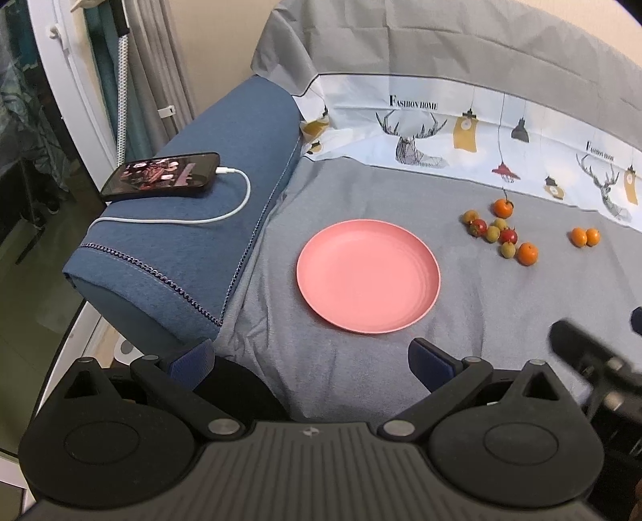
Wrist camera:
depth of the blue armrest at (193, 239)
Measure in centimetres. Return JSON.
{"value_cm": 30.7}
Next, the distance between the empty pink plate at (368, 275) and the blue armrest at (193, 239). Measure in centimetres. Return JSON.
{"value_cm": 24.0}
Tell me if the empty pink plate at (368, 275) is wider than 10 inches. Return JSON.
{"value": false}
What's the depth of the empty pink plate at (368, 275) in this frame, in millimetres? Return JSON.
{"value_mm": 419}
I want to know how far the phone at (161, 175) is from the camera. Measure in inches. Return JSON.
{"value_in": 12.9}
